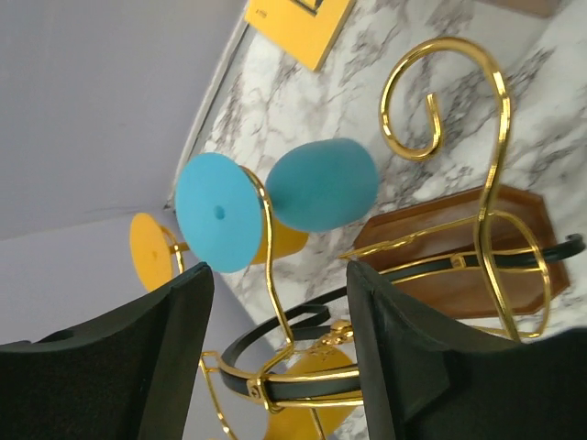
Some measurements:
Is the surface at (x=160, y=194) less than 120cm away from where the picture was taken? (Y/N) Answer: Y
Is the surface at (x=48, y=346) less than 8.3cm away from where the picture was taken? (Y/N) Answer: Y
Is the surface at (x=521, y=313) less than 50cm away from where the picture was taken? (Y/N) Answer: Y
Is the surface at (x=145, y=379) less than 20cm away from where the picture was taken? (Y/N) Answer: Y
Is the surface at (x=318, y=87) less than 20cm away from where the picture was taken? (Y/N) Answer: N
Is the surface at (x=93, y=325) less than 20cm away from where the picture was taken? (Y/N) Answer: Y
